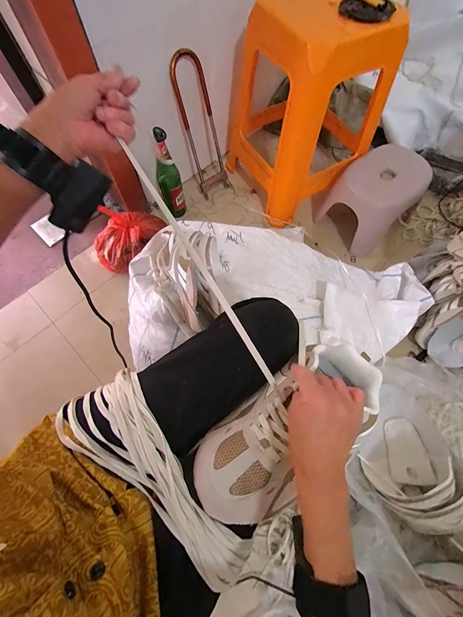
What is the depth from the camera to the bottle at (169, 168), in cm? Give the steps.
Opposite edges: (158, 126), (176, 218)
Real size across the line of sight ≈ 28.5 cm
Size in the image = √((176 − 158)² + (218 − 126)²) = 94 px
Focal length ≈ 270 px
Depth = focal length × real size / size in the image = 270 × 28.5 / 94 = 81.9 cm
